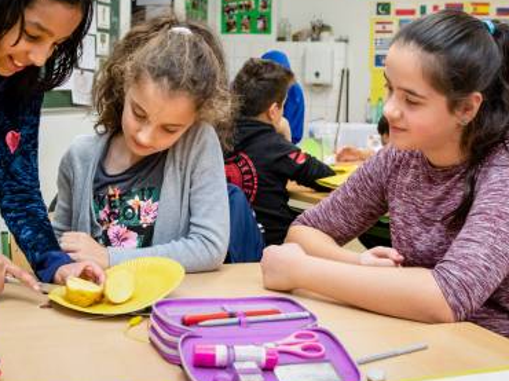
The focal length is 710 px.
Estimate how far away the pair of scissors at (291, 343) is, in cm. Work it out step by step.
Opposite edges: (264, 344), (323, 345)
Real size parallel to the image plane ≈ 7.8 cm
Apparent size = √((323 − 264)² + (345 − 344)²) = 59 px
Distance from the camera = focal length × real size / apparent size = 710 × 7.8 / 59 = 93.9 cm
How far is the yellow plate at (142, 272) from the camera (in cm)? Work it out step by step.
Opposite edges: (63, 307), (181, 265)
Real size parallel to the image plane ≈ 21.2 cm
Apparent size = √((181 − 63)² + (307 − 265)²) = 125 px
Distance from the camera = focal length × real size / apparent size = 710 × 21.2 / 125 = 120.4 cm
